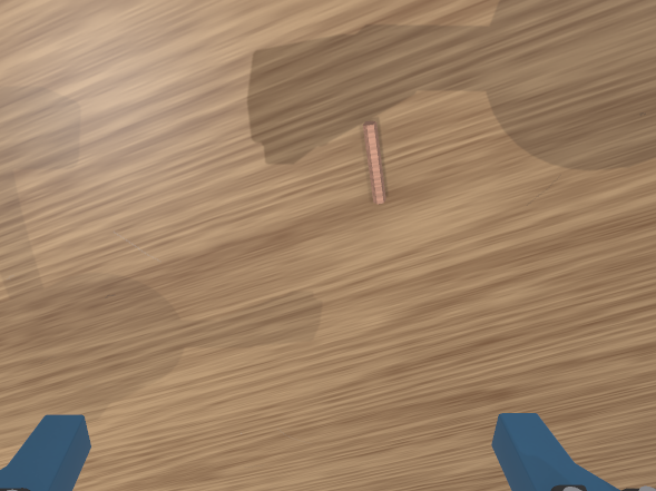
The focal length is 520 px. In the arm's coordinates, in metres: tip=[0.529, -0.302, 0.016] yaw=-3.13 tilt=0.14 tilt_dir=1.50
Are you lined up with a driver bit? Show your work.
Driver bit: pixel (374, 161)
Where the gripper would land: (294, 213)
Error right in the picture ≈ 0.030 m
Error up in the picture ≈ 0.026 m
Picture right, in the arm's axes = (cos(yaw), sin(yaw)) = (cos(-3.13), sin(-3.13)) = (-1.000, -0.012)
Picture up, in the arm's axes = (-sin(yaw), cos(yaw)) = (0.012, -1.000)
Move = error right × picture right + error up × picture up = 0.030 × (-1.000, -0.012) + 0.026 × (0.012, -1.000) = (-0.030, -0.026) m
Target = tip + move = (0.529, -0.302) + (-0.030, -0.026) = (0.499, -0.328) m
Distance to move = √((-0.030)² + (-0.026)²) = 0.040 m
Lined up (within 0.02 m)? 0.040 ≥ 0.02, so no
